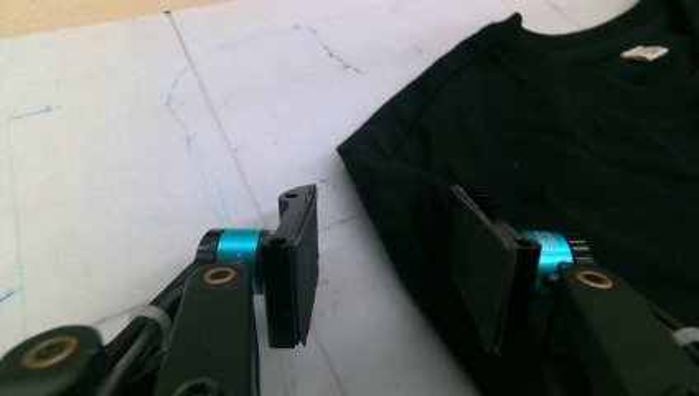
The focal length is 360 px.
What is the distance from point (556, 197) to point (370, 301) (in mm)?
64

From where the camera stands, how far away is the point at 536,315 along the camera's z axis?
74mm

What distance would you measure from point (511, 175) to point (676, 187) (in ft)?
0.240

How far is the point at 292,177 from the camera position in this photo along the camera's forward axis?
12.5cm

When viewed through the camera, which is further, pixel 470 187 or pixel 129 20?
pixel 129 20

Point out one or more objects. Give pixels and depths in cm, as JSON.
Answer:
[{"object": "shirt", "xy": [561, 122], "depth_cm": 13.2}]

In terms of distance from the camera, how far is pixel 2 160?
0.116 metres

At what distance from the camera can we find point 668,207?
4.49 inches

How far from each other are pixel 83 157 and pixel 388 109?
106 mm

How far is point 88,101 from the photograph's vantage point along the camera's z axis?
0.133 metres

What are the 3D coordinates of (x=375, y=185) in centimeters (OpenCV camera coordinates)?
(0.7, -0.3, 9.8)

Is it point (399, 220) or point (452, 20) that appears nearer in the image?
point (399, 220)

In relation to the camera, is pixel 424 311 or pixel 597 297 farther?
pixel 424 311

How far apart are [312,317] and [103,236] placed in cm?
6.7

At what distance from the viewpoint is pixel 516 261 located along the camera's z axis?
71 millimetres

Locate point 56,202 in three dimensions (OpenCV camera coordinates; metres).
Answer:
(-0.091, 0.001, 0.110)

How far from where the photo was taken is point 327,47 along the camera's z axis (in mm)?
165

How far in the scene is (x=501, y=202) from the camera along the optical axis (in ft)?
0.341
